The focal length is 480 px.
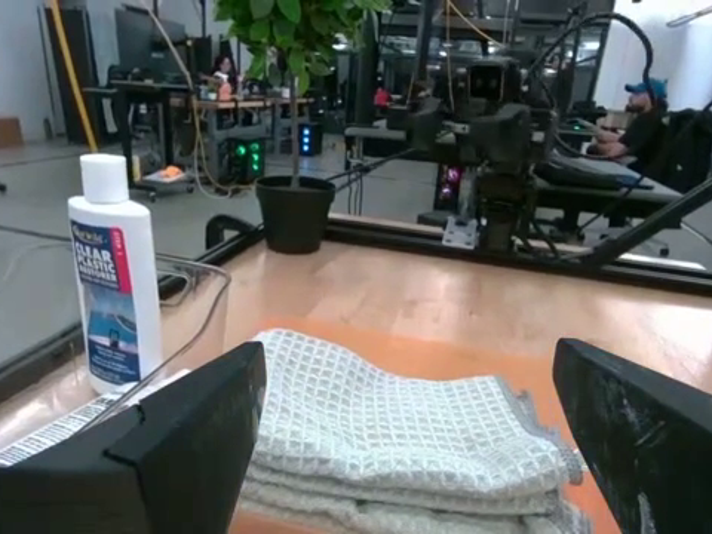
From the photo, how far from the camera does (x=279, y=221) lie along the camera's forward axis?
0.694 meters

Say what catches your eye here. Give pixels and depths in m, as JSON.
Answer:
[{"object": "workstation", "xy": [611, 175], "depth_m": 1.073}]

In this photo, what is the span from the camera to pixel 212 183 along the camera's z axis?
4704 millimetres

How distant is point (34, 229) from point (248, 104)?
2.332 m

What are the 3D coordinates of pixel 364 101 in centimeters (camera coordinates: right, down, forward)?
(2.0, -41.1, 120.1)

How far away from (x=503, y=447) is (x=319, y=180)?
0.570 metres

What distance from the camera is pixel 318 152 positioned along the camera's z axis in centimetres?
668.0

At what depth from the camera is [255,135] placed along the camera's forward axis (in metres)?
5.065

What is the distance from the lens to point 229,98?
462.0 cm

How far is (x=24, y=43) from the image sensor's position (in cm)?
526.3

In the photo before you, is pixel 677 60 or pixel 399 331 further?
pixel 677 60

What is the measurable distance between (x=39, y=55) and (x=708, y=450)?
6923 millimetres

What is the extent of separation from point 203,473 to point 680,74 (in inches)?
230.30

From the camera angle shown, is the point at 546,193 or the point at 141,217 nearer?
the point at 141,217

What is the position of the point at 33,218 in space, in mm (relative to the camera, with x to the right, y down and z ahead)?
(-2370, -353, 3537)

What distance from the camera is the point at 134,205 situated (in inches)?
12.64

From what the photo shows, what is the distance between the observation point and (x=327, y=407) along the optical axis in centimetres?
26.0

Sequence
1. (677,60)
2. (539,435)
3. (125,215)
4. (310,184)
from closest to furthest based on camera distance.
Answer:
(539,435), (125,215), (310,184), (677,60)
